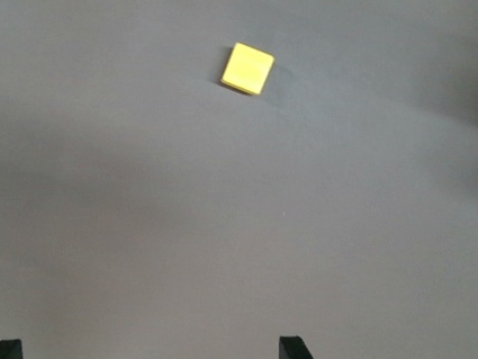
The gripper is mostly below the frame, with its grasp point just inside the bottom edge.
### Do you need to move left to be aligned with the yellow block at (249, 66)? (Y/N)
N

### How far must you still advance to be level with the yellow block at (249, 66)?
Estimated 385 millimetres.

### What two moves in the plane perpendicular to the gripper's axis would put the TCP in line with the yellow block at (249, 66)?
Go 98 millimetres to the right and 162 millimetres up.

